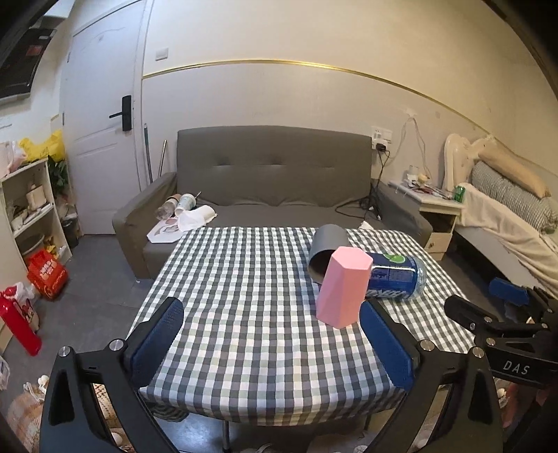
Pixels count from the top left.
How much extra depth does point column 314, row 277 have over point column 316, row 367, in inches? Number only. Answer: 5.3
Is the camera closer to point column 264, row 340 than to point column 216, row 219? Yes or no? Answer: Yes.
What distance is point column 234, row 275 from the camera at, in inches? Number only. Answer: 14.1
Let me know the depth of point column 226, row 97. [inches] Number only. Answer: 41.2
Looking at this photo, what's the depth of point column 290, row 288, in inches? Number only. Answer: 13.1
